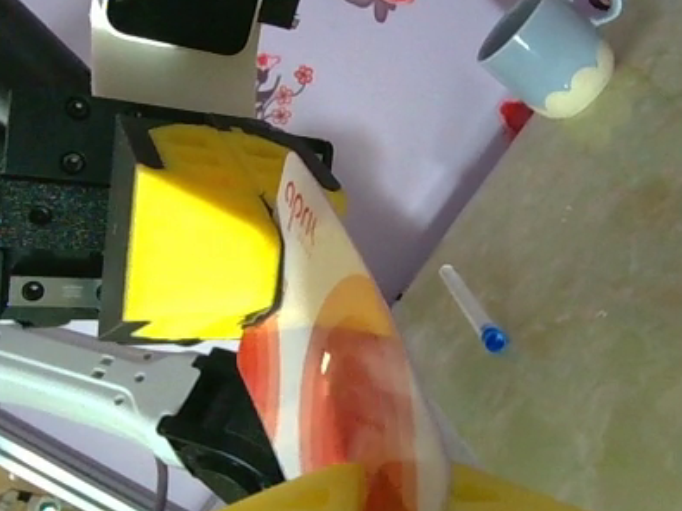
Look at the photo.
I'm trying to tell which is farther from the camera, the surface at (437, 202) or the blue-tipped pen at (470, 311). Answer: The surface at (437, 202).
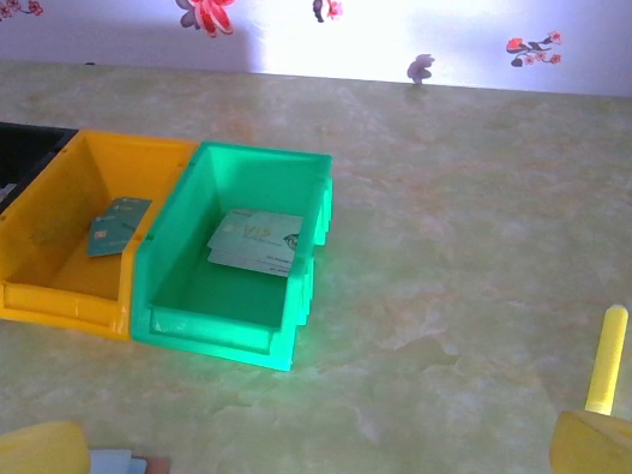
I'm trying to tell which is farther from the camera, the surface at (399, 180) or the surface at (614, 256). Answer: The surface at (399, 180).
